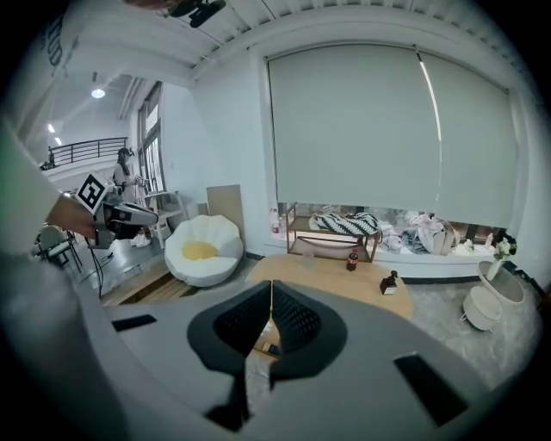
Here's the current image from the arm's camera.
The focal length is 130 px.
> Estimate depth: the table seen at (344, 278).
around 70.9 centimetres
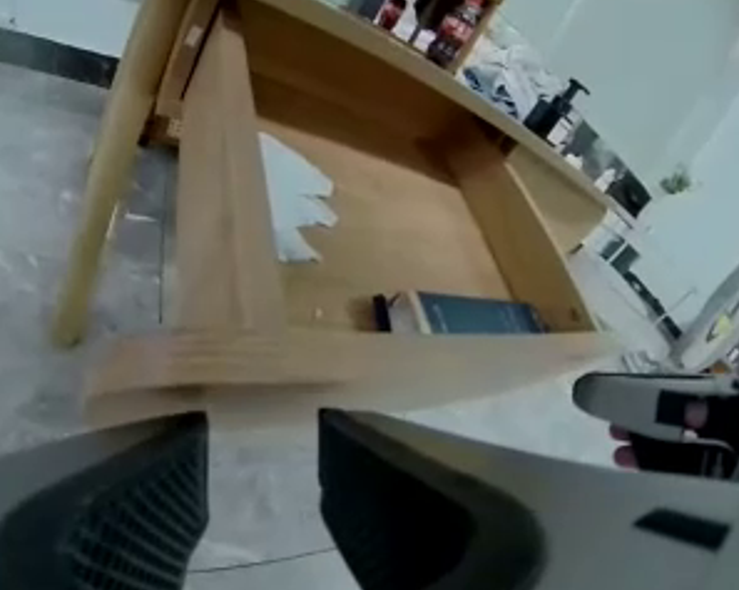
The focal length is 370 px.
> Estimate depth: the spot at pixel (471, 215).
around 44.5 centimetres
